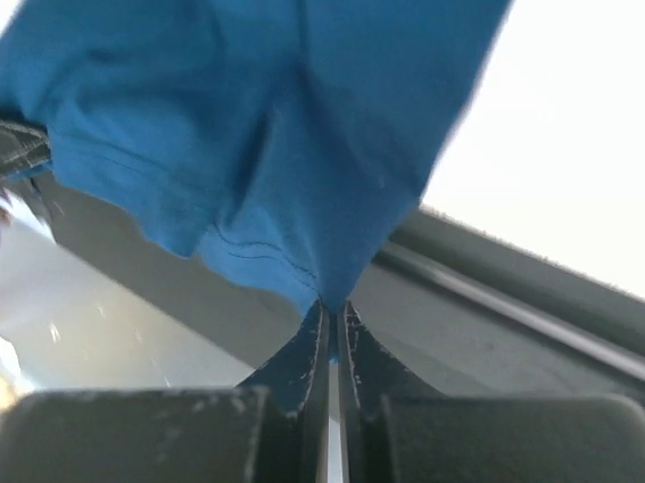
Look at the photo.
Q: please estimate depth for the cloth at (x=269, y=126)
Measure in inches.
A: 8.6
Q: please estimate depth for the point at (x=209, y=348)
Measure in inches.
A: 12.9
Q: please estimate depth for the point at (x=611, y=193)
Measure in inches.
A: 6.1
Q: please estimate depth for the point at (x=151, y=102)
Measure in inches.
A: 8.8
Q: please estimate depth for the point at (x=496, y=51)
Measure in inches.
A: 6.2
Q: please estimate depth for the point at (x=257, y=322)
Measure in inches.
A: 11.3
